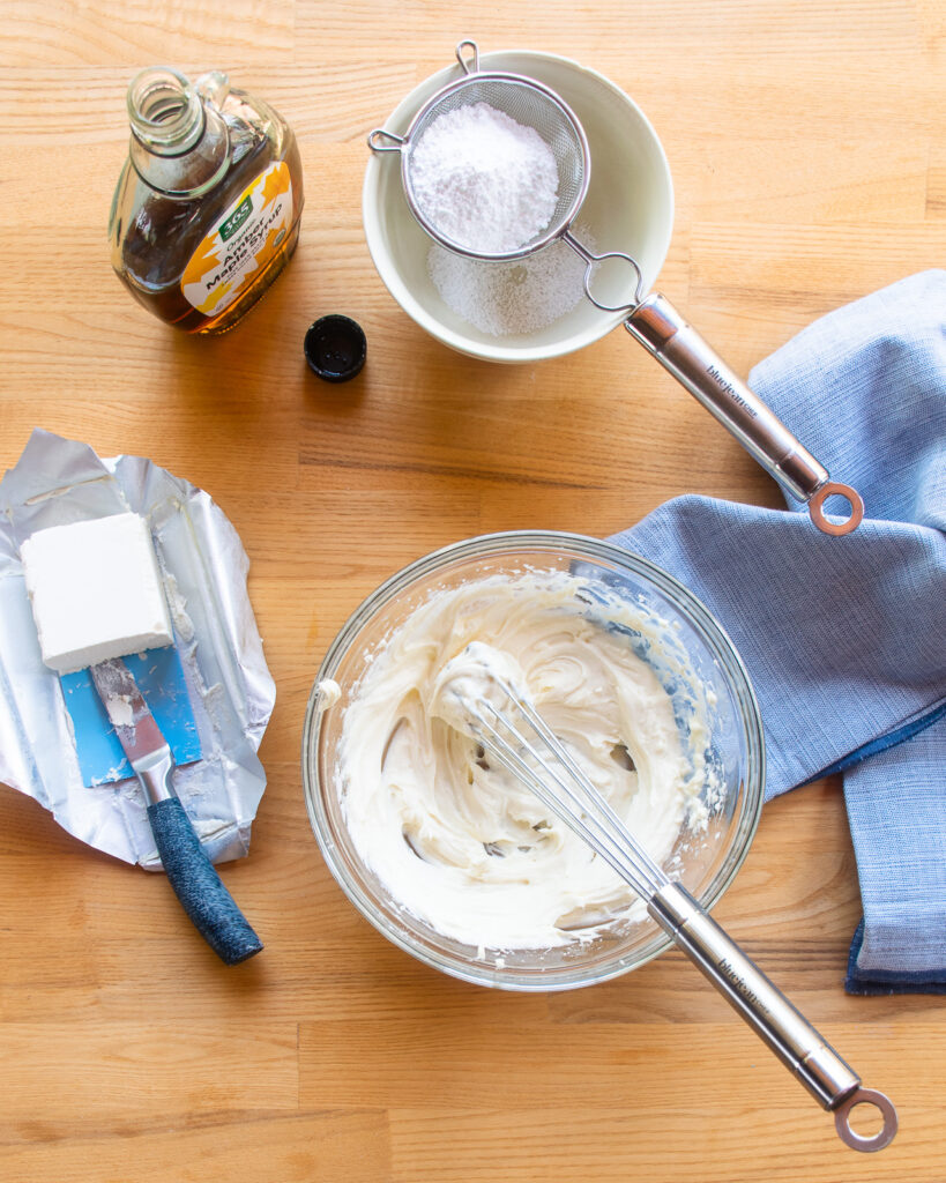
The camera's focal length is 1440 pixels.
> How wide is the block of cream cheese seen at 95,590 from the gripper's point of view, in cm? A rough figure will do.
Looks like 6 centimetres.
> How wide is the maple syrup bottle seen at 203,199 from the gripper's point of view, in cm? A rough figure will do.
Looks like 8 centimetres.
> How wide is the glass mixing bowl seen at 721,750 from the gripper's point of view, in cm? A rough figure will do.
Looks like 22 centimetres.
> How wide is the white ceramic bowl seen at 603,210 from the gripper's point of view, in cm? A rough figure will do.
Looks like 14 centimetres.
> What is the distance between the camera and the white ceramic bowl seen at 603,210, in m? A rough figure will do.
It's roughly 0.70 metres from the lens.
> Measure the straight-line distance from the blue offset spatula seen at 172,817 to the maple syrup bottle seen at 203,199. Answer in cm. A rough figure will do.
Around 29 centimetres, point to point.
